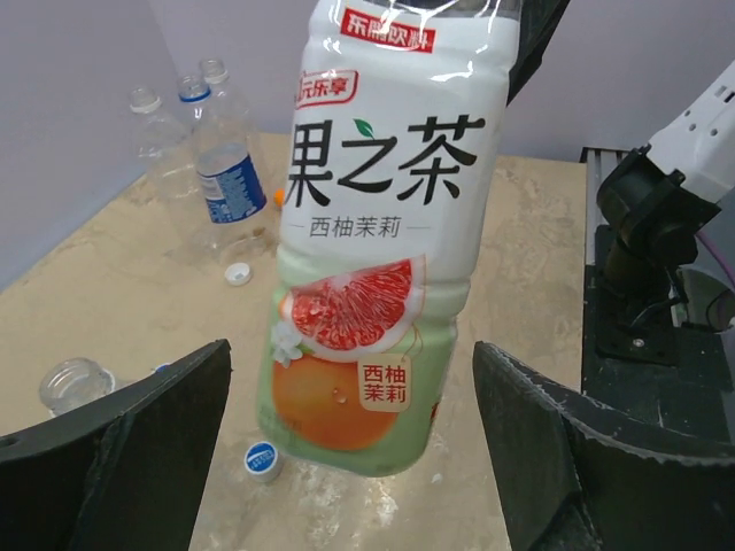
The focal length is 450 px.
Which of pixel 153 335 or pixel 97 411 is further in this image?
pixel 153 335

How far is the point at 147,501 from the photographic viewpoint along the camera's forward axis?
94 millimetres

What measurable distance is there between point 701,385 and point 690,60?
43.2 centimetres

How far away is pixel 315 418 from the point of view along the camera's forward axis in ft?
0.558

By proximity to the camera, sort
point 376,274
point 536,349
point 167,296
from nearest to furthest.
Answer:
point 376,274
point 536,349
point 167,296

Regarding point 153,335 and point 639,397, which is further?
point 153,335

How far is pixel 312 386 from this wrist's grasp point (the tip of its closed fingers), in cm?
2.7

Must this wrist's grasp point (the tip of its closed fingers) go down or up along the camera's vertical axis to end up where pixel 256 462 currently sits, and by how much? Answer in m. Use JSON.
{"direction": "down", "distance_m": 0.128}

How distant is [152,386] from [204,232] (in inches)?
20.02

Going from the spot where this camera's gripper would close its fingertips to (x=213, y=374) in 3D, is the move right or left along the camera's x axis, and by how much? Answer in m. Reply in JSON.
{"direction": "left", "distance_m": 0.040}

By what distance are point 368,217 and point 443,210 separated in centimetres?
2.3

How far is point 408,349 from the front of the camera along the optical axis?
15.4 centimetres

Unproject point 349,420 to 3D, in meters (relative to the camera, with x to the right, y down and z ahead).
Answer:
(-0.009, 0.053, 0.168)

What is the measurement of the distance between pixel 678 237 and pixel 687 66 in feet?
1.144

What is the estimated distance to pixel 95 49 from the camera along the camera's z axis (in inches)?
26.61

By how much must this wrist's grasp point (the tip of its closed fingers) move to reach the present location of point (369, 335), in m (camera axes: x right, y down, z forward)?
(0.006, -0.005, 0.005)

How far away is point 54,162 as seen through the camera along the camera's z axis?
0.644 m

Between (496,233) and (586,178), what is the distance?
0.187 meters

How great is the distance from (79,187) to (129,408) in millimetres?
741

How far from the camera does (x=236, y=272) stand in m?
0.552

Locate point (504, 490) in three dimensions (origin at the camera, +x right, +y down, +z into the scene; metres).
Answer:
(0.034, 0.055, 0.116)

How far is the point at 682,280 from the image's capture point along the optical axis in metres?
0.463

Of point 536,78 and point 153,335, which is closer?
point 153,335

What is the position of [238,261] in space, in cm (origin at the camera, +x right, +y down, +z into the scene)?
(-17.6, -2.3, 57.7)

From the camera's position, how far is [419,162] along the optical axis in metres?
0.132

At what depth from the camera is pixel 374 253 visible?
142mm

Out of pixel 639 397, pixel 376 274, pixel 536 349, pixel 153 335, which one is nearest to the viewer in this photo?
pixel 376 274
